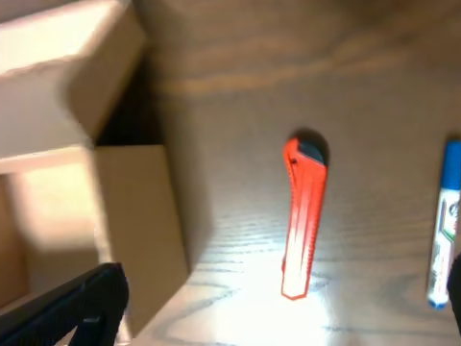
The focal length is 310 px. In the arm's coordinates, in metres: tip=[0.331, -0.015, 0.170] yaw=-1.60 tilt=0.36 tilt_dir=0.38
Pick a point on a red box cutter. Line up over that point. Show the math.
Red box cutter: at (307, 168)
Where the gripper would land: (306, 194)
Offset right in the image ≈ 0.000 m
Offset up in the image ≈ 0.022 m
Image right, in the arm's axes = (cos(yaw), sin(yaw)) = (cos(-1.60), sin(-1.60)) = (-0.029, -1.000)
Image up, in the arm's axes = (-sin(yaw), cos(yaw)) = (1.000, -0.029)
Move = offset right × image right + offset up × image up = 0.000 × (-0.029, -1.000) + 0.022 × (1.000, -0.029) = (0.022, -0.001) m
Goal = tip + move = (0.331, -0.015) + (0.022, -0.001) = (0.353, -0.016) m
Distance to move = √(0.022² + (-0.001)²) = 0.022 m
Lined up before moving (within 0.02 m)? 0.022 ≥ 0.02, so no
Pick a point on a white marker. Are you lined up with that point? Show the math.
White marker: at (448, 210)
Where the gripper would land: (306, 194)
Offset right in the image ≈ 0.111 m
Offset up in the image ≈ -0.010 m
Image right, in the arm's axes = (cos(yaw), sin(yaw)) = (cos(-1.60), sin(-1.60)) = (-0.029, -1.000)
Image up, in the arm's axes = (-sin(yaw), cos(yaw)) = (1.000, -0.029)
Move = offset right × image right + offset up × image up = 0.111 × (-0.029, -1.000) + (-0.010) × (1.000, -0.029) = (-0.013, -0.111) m
Goal = tip + move = (0.331, -0.015) + (-0.013, -0.111) = (0.318, -0.126) m
Distance to move = √((-0.013)² + (-0.111)²) = 0.112 m
Lined up (within 0.02 m)? 0.112 ≥ 0.02, so no
